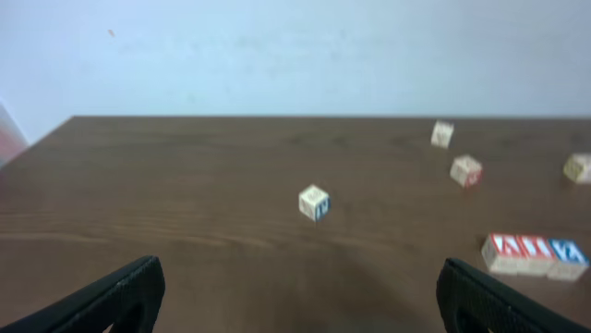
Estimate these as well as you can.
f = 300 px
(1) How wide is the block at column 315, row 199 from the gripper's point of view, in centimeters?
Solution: Maybe 4.7 cm.
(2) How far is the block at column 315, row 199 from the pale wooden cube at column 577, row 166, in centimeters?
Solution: approx 41.1 cm
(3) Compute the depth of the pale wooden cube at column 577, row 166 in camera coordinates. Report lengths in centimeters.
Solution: I'd say 45.5 cm.
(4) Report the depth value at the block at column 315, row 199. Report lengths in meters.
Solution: Looks like 0.405 m.
